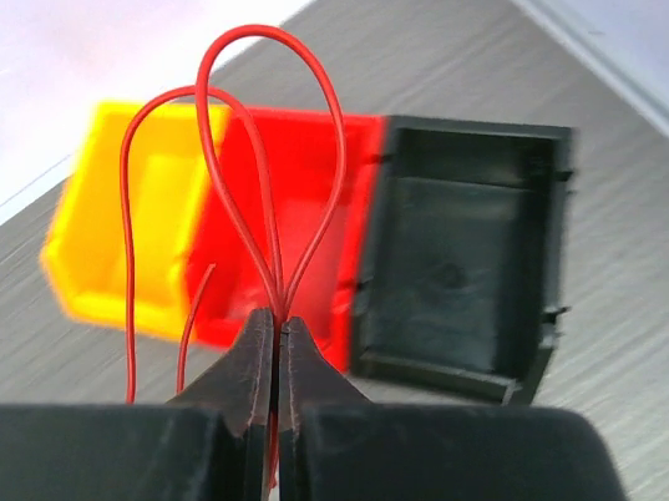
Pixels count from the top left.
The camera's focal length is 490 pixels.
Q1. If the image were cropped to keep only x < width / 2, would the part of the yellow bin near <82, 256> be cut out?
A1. no

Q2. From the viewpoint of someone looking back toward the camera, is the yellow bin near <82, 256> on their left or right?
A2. right

